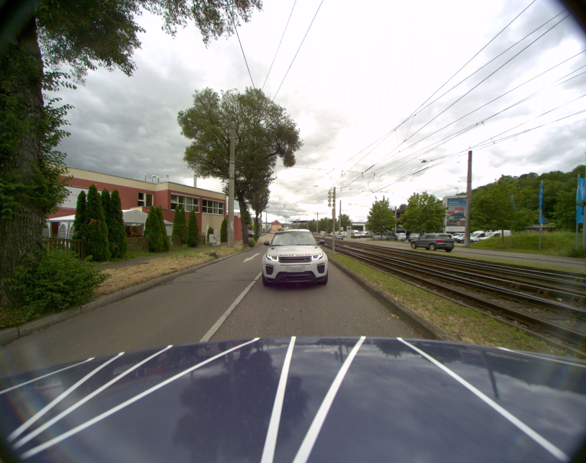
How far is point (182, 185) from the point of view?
24.4 metres

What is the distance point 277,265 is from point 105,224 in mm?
10038

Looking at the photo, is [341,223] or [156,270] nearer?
[156,270]

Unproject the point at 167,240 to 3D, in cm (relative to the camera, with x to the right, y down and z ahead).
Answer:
(-887, 45, 1442)

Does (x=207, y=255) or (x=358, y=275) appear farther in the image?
(x=207, y=255)

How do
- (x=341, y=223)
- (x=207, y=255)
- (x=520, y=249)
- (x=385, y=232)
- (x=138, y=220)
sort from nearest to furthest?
(x=207, y=255) < (x=138, y=220) < (x=520, y=249) < (x=385, y=232) < (x=341, y=223)

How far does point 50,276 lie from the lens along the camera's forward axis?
12.7ft

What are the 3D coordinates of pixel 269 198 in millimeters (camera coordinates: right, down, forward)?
(-3303, -4676, 27329)

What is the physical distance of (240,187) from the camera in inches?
781

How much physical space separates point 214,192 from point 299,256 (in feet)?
86.5

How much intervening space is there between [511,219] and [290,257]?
27.7 meters

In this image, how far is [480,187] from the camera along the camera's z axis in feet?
78.8

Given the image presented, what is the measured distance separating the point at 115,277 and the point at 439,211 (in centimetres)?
3795

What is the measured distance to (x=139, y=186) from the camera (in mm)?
22834

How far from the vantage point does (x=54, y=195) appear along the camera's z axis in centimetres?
381

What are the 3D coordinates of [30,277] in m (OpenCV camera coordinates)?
(-4.73, 0.78, 3.70)

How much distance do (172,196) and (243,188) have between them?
1457 cm

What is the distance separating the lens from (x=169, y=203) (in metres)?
23.3

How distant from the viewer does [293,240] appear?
23.1 feet

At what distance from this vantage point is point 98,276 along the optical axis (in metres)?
4.60

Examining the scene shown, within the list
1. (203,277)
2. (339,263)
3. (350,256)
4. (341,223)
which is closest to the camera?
(203,277)

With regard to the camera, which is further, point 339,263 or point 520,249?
point 520,249

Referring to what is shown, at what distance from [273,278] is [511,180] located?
28829 millimetres
